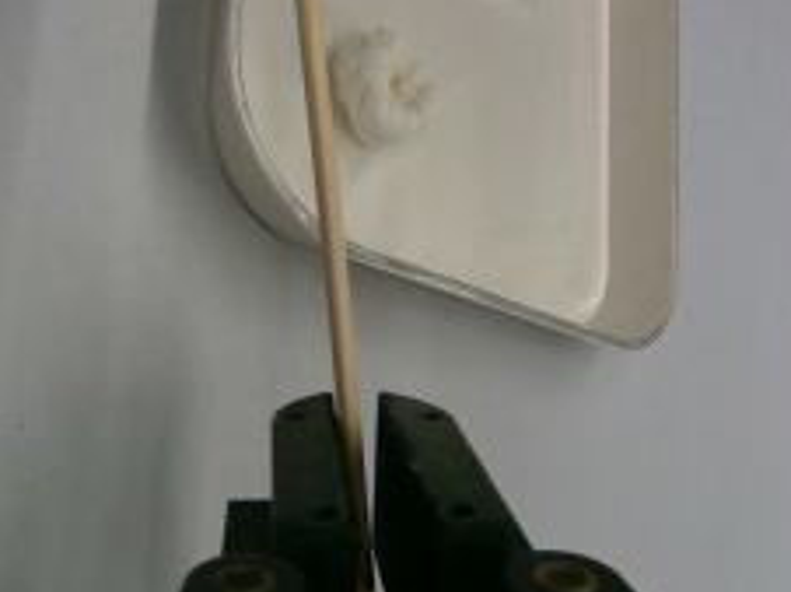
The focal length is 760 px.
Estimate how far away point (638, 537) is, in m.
0.227
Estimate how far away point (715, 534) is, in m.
0.259
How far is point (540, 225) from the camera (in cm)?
20.1
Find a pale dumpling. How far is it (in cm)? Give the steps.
Location: (379, 82)
Opposite edges: (354, 34), (405, 137)
Apparent span = sqrt((405 - 354)^2 + (137 - 34)^2) = 115 px
Actual span ≈ 2.4 cm
Distance from the camera = focal length * actual span / apparent span = 760 * 2.4 / 115 = 15.9 cm
